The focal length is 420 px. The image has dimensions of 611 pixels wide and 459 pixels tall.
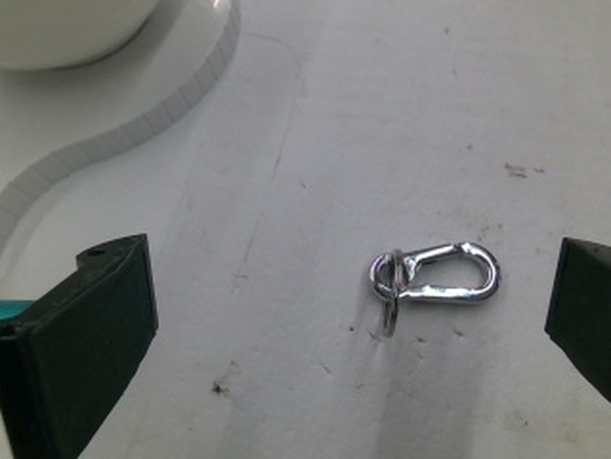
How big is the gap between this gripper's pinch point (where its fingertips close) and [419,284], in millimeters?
56

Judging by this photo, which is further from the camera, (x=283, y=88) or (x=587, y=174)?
(x=283, y=88)

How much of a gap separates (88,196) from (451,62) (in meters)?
0.179

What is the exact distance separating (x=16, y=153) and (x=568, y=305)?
0.209 m

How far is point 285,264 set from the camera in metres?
0.164

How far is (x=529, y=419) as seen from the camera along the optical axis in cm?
13.7

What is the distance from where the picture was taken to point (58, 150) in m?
0.178

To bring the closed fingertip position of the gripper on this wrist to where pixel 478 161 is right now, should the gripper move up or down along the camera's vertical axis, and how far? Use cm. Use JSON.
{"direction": "up", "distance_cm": 3.6}

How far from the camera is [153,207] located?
0.586 feet

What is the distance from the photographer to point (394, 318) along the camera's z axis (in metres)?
0.152

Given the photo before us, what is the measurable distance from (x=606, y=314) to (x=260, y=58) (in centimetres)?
18.3

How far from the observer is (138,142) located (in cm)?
19.0

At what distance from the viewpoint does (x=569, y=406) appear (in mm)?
137

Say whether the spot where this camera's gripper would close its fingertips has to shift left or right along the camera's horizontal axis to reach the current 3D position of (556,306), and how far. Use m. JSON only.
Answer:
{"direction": "right", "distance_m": 0.047}

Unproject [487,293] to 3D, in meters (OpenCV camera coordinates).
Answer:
(0.067, 0.024, 0.152)

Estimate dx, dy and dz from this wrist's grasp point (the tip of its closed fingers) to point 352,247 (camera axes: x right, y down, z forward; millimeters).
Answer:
(8, 0, 51)

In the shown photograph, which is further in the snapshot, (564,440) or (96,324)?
(564,440)

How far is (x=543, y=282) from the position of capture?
154mm

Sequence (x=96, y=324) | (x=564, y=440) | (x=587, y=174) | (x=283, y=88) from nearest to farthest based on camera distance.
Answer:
(x=96, y=324) → (x=564, y=440) → (x=587, y=174) → (x=283, y=88)

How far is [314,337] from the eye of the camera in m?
0.152

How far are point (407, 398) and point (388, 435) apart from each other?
0.013 m

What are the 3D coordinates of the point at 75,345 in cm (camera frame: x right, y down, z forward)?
(-3.5, 1.8, 6.3)

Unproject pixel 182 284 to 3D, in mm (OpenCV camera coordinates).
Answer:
(-49, 21, 164)

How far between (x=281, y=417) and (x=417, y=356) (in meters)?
0.052

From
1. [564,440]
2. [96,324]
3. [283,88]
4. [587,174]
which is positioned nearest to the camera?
[96,324]

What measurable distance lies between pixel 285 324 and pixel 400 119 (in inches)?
4.08

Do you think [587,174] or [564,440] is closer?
[564,440]
